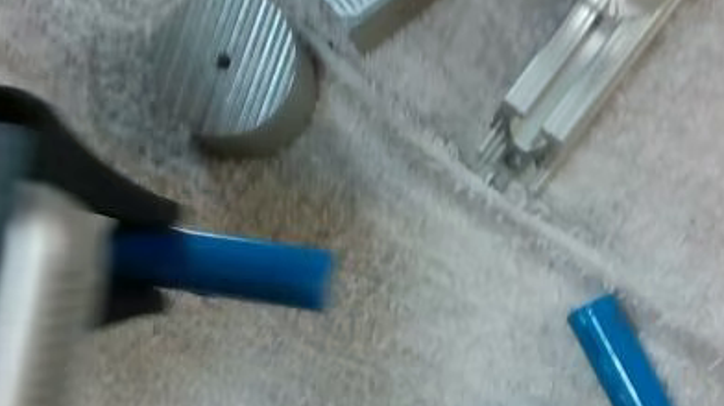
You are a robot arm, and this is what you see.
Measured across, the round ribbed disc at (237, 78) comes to 5.5 cm.
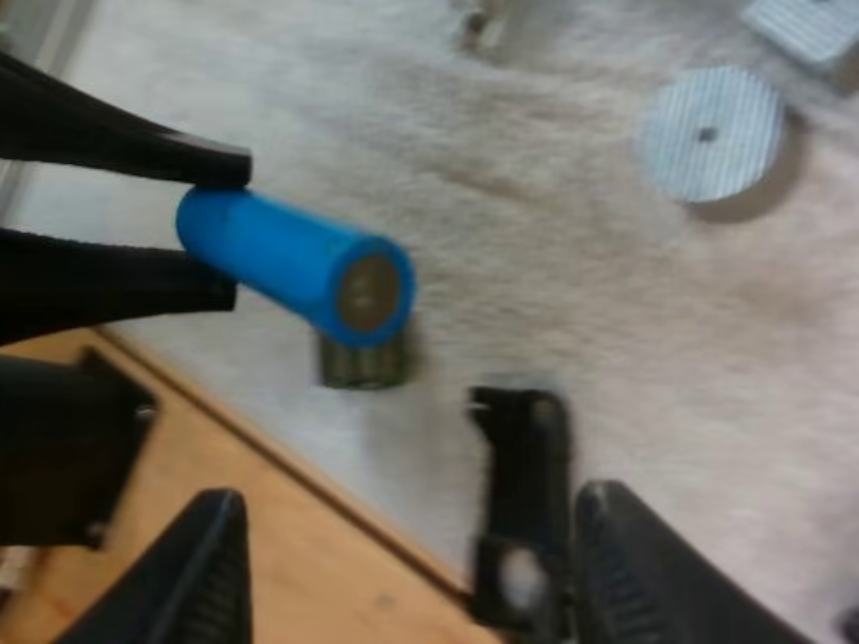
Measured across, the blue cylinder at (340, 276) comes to 1.7 cm.
